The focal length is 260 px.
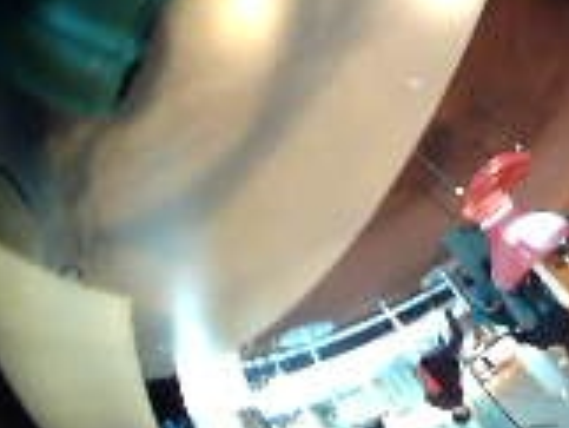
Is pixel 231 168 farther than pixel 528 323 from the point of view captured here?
No

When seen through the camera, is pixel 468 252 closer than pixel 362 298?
Yes

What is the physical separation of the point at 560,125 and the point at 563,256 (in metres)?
5.96

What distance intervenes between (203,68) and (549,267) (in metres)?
7.94

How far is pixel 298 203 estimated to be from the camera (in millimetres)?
125

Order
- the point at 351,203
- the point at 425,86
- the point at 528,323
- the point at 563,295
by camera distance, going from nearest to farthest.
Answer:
the point at 425,86 < the point at 351,203 < the point at 528,323 < the point at 563,295

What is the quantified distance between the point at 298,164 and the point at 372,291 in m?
2.71

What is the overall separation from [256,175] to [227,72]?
0.136 feet

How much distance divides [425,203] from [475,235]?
896mm

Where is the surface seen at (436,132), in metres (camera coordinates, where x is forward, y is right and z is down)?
(1.132, 0.738, -0.388)

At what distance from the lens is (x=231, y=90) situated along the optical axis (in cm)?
8.0

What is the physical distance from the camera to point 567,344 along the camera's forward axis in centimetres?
124.0

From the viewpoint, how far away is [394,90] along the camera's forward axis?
86 mm

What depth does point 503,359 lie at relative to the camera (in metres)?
4.00

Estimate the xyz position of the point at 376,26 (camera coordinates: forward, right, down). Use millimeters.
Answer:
(67, 24, -58)

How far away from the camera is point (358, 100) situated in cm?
8.8

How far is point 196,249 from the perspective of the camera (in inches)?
5.40

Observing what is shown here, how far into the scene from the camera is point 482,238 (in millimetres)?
1991

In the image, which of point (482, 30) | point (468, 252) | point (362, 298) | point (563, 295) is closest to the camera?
point (482, 30)

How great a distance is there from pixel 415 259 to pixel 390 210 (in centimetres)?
102.2

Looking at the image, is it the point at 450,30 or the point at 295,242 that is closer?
the point at 450,30

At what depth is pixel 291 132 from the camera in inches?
3.75

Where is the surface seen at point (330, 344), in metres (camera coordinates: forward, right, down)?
(3.349, 0.434, 1.639)
